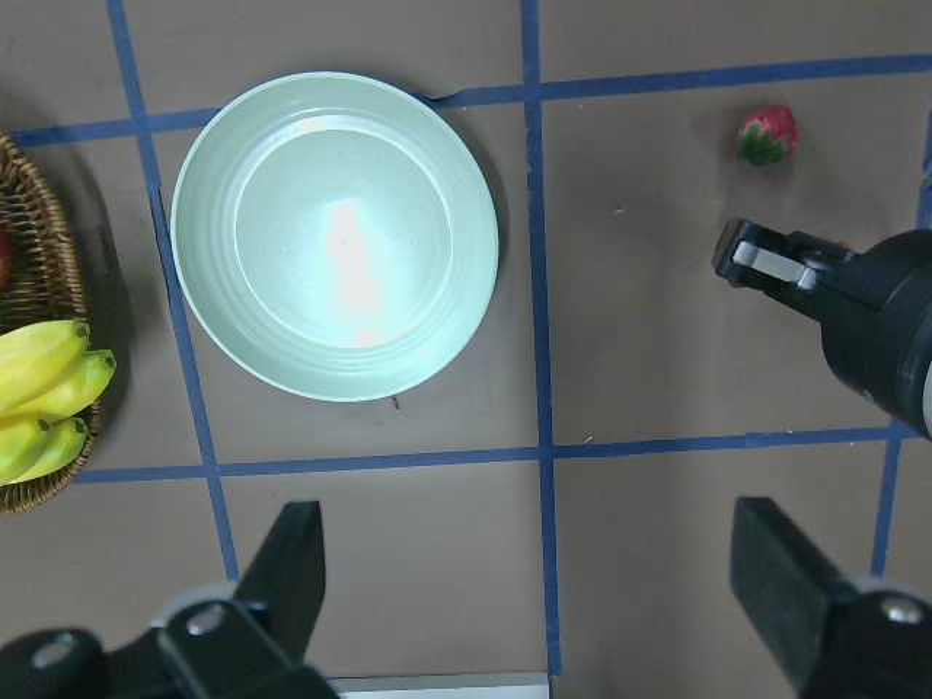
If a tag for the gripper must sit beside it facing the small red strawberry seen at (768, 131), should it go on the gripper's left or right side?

right

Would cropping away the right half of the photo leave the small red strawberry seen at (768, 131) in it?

no

